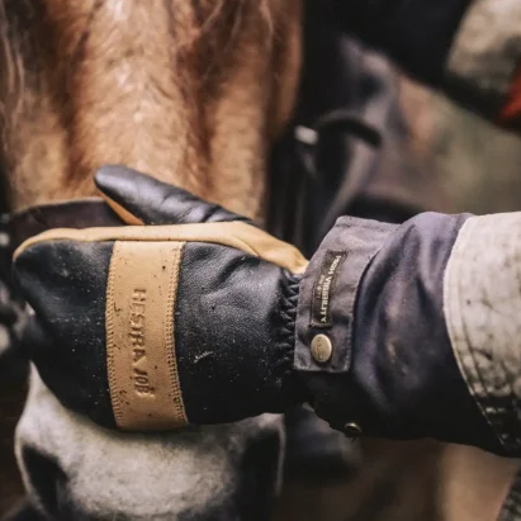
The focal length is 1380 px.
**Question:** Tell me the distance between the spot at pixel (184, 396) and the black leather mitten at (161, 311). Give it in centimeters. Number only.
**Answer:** 5.9

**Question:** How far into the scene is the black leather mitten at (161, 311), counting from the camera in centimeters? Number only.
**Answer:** 91.6

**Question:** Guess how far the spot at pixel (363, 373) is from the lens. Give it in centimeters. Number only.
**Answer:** 88.7

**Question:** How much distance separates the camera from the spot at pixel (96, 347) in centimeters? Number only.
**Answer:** 93.3

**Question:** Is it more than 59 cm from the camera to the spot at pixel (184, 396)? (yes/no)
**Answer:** Yes.

